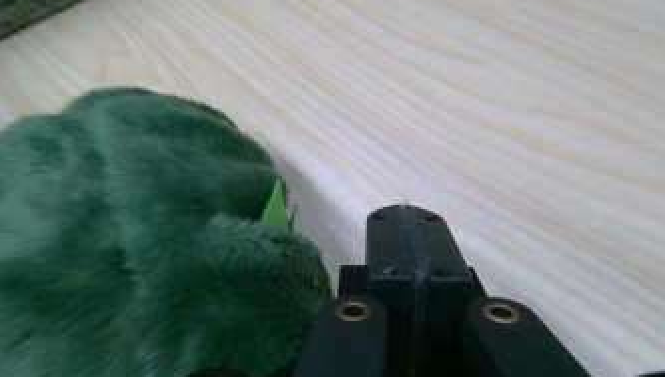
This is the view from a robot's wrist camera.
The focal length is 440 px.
I'd like the distance from the camera to the plush at (115, 299). roughly 0.09 m
Under 0.2 m from the camera, the surface at (579, 247)? Write 1 for yes and 0 for no. 1
Judge whether the surface at (355, 347) lies more than 0.03 m away from the camera. Write 1 for yes and 0 for no. 1
In terms of depth, which comes first from the camera: the surface at (549, 273) or the surface at (641, 73)? the surface at (549, 273)
i need the depth for the surface at (391, 73) roughly 0.22 m
what's the real distance the plush at (115, 299) to the surface at (397, 213) roughly 0.06 m
what depth is the surface at (217, 163) at roughly 0.12 m
Tell me the distance from the viewpoint to the surface at (397, 213). roughly 0.10 m
